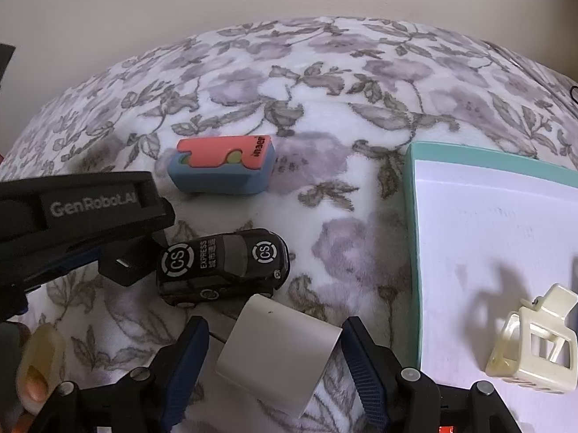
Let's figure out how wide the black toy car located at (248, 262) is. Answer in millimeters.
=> Around 32 millimeters across.
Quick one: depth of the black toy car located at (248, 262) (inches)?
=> The camera is 5 inches from the black toy car located at (248, 262).
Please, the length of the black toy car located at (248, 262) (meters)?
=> It's 0.07 meters long.
